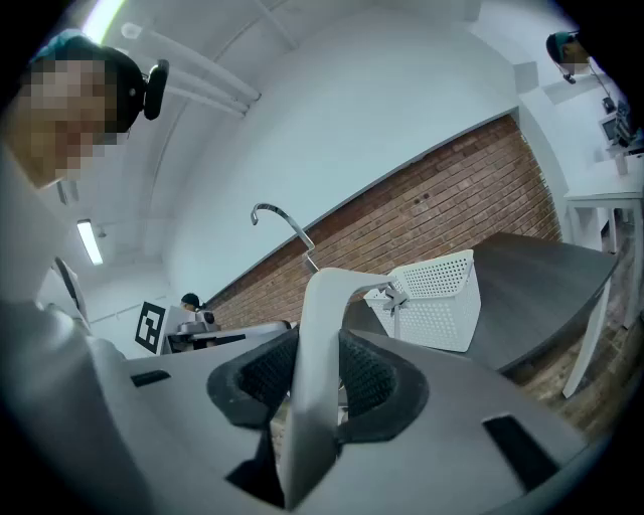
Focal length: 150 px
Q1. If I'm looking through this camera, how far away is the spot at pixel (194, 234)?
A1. The range from the camera to the spot at pixel (194, 234) is 69.2 inches.

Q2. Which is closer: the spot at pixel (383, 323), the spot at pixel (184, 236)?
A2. In the depth comparison of the spot at pixel (383, 323) and the spot at pixel (184, 236), the closer one is the spot at pixel (383, 323).

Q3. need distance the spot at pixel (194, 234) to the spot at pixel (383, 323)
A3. In the real scene, the spot at pixel (194, 234) and the spot at pixel (383, 323) are separated by 93.6 inches, point to point.

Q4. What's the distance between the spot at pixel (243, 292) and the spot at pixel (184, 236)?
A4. The Euclidean distance from the spot at pixel (243, 292) to the spot at pixel (184, 236) measures 55.6 inches.

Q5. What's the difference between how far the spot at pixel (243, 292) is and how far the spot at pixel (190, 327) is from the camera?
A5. The distance from the camera to the spot at pixel (243, 292) exceeds that to the spot at pixel (190, 327) by 62.5 inches.

